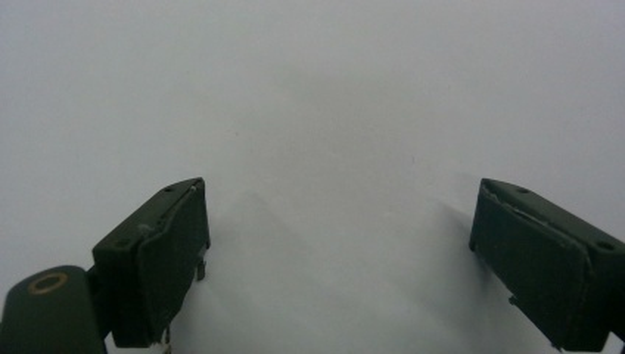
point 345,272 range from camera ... 4.3 inches
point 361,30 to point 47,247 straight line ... 6.2 inches
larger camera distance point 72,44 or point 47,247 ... point 72,44
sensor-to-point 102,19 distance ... 6.2 inches
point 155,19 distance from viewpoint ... 6.2 inches
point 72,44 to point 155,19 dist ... 1.6 inches
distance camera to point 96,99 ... 5.5 inches
